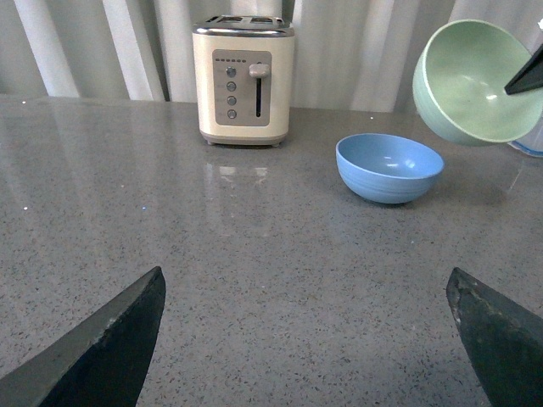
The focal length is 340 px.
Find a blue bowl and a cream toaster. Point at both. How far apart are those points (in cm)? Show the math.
Blue bowl: pixel (389, 166), depth ~ 48.5 cm
Cream toaster: pixel (243, 80), depth ~ 49.2 cm
Difference across the image ~ 24.5 cm
Depth difference = 49.2 - 48.5 = 0.7 cm
Total distance = sqrt(difference across the image**2 + depth difference**2) = sqrt(24.5**2 + 0.7**2) = 24.5 cm
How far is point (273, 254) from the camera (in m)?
0.343
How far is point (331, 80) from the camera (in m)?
0.759
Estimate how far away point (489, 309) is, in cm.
8.2
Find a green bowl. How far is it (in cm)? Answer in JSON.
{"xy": [471, 80], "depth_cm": 40.3}
